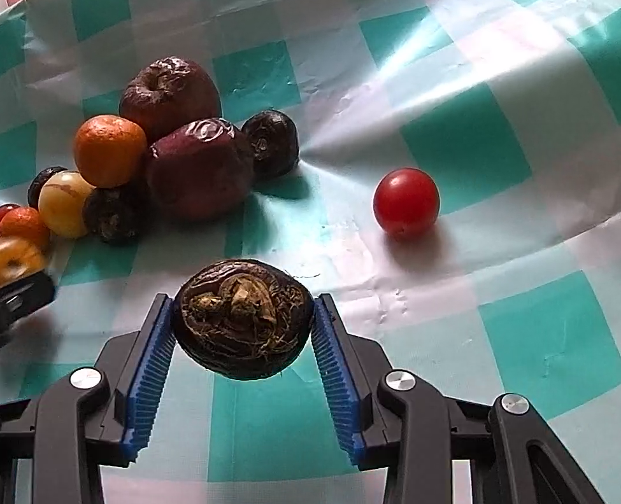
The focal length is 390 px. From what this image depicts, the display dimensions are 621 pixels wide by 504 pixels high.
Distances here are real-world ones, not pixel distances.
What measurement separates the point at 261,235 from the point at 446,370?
11.8 centimetres

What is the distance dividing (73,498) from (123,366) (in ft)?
0.132

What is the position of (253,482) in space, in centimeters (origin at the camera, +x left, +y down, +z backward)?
(1.7, 8.4, -12.4)

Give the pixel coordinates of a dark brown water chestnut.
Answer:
(242, 327)

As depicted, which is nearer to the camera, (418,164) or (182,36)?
(418,164)

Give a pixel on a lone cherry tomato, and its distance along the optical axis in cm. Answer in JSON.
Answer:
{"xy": [405, 194], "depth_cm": 17.3}

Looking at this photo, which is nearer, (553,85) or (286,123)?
(553,85)

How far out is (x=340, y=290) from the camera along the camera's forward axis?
175 millimetres

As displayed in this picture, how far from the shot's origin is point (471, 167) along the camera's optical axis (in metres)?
0.192

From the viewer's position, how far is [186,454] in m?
0.133

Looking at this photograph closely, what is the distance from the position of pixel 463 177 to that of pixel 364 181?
0.184 ft

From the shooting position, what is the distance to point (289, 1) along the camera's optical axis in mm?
248

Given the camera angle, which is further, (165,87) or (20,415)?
(165,87)

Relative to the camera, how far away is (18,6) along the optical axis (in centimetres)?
23.6

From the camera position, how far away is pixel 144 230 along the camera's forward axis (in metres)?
0.228

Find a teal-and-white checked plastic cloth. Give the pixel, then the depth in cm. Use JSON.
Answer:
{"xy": [527, 142], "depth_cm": 17.4}

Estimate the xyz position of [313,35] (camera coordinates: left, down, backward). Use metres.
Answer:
(-0.006, -0.152, -0.249)

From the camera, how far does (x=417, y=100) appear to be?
208mm

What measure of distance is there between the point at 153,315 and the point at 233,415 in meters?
0.063

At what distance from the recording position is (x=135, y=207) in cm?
20.7
